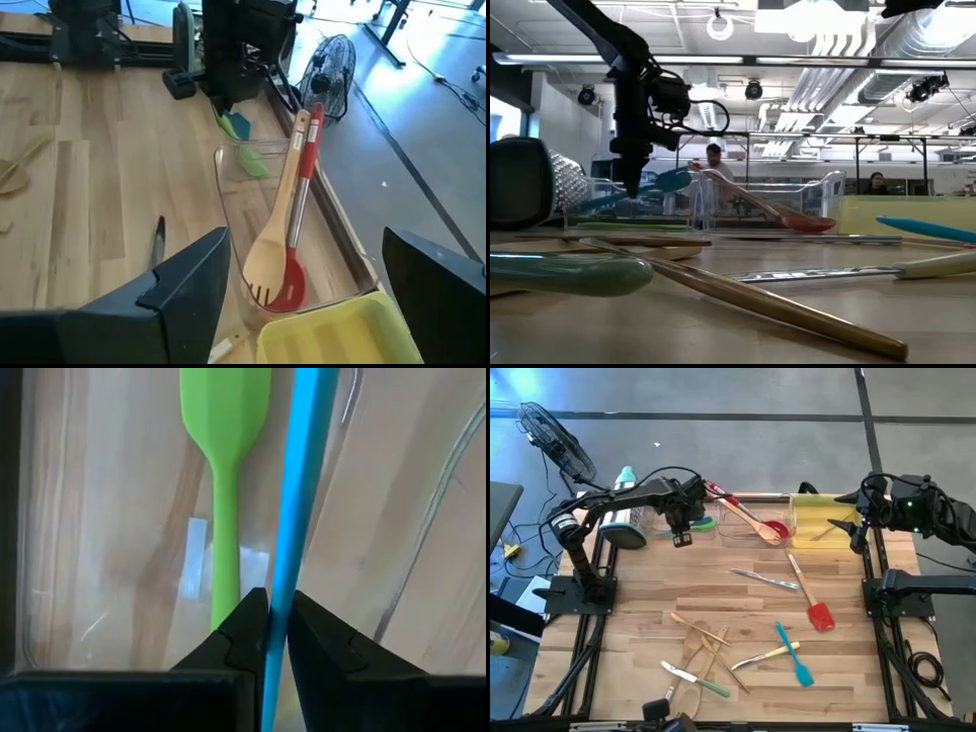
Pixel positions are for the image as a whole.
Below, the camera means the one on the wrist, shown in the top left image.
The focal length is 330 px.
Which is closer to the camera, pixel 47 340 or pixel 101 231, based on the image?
pixel 47 340

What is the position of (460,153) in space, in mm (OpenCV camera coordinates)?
(1621, -217, 2269)

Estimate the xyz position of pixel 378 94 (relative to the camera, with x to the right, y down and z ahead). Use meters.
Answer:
(1.122, -0.722, 2.581)

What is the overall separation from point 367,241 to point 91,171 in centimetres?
139.8

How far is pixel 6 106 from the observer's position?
1.962ft

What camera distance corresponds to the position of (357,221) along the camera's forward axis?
5.477 feet

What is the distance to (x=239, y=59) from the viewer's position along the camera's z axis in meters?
0.472

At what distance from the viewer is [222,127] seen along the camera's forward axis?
2.156 ft

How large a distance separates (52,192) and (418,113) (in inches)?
106.25

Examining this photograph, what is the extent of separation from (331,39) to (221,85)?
5.206ft

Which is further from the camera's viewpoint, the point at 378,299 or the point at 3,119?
the point at 3,119

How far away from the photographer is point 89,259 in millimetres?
452

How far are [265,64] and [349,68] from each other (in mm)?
1736

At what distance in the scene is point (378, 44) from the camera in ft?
10.589

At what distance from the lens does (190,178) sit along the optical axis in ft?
1.869

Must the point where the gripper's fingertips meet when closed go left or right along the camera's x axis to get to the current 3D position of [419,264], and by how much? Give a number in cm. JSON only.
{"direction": "right", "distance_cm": 2.2}

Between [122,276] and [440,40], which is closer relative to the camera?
[122,276]

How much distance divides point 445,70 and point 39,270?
3710 mm

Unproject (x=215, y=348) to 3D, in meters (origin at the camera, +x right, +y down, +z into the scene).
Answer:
(-0.033, 0.201, 0.400)

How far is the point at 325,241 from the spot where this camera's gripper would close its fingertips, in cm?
43.4

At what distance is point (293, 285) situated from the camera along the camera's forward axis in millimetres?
447

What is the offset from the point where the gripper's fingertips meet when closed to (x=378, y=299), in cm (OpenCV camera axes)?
(15.3, 13.3, 29.9)

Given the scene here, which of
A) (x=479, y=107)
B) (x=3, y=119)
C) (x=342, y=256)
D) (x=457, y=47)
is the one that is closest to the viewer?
(x=342, y=256)

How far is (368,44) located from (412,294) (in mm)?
3646

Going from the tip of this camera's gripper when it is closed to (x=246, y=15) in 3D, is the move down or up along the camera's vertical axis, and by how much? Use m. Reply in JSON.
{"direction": "up", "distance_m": 0.231}

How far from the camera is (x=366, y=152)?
6.762ft

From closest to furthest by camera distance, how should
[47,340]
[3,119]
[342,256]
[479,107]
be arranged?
[47,340] < [342,256] < [3,119] < [479,107]
